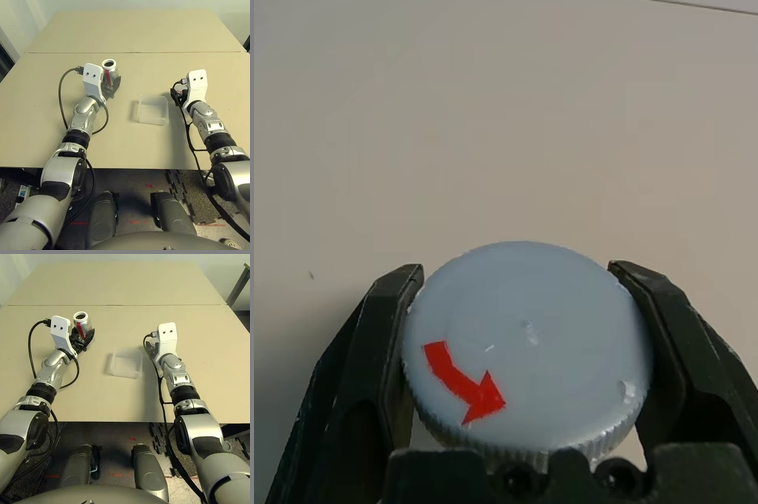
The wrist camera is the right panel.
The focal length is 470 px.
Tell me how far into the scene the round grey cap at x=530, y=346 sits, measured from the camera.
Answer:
The camera is 3.6 inches from the round grey cap at x=530, y=346.
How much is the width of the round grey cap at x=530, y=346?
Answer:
I'd say 2.0 inches.
